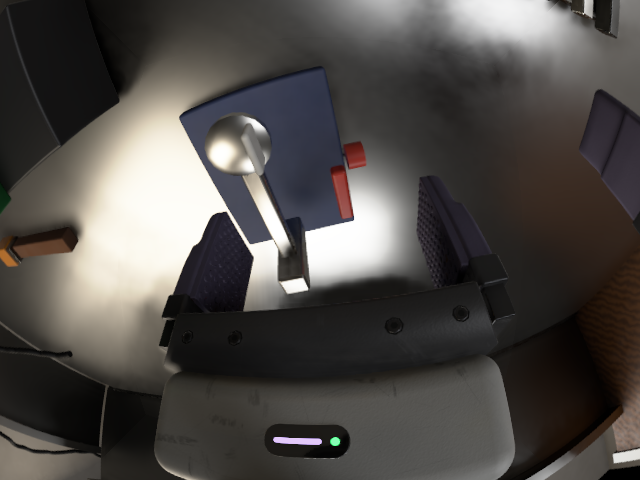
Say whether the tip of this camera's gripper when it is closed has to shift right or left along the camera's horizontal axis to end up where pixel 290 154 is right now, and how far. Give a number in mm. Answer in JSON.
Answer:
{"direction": "left", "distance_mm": 22}

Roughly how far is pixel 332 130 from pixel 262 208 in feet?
0.218

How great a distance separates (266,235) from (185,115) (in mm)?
112

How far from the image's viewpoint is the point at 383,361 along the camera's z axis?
0.177 ft

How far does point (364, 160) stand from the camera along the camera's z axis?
0.409 ft

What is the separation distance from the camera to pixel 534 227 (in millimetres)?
255

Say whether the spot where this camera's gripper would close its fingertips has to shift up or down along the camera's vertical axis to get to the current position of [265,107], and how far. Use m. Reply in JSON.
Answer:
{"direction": "up", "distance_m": 0.066}

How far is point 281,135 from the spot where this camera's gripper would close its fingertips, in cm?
6.1

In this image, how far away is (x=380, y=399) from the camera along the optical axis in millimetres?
47

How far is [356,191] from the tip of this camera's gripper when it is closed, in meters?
0.074

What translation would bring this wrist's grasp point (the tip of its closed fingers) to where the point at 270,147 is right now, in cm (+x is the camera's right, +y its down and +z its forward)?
(-2.3, -2.8, -3.3)

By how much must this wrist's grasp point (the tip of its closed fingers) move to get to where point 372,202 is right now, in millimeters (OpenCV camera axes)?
(39, -21, 73)

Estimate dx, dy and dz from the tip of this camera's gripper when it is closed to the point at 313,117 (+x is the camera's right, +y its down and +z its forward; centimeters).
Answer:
(-0.7, -6.2, 0.8)

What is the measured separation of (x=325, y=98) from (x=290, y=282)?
106mm

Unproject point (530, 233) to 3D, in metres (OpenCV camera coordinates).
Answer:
(0.279, -0.009, 0.263)

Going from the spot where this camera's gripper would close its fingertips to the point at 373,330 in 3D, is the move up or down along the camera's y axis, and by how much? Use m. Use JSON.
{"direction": "down", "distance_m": 0.032}

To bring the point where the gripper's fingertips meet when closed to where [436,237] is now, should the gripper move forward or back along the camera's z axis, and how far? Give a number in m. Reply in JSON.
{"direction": "back", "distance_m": 0.033}

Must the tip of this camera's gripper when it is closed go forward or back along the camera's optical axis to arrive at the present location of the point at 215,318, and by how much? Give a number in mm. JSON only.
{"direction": "back", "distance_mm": 59}

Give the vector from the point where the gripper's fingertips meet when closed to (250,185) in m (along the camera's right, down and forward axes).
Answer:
(-0.034, -0.015, -0.020)

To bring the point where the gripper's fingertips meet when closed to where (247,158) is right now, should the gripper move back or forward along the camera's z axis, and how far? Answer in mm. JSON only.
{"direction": "back", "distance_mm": 33}
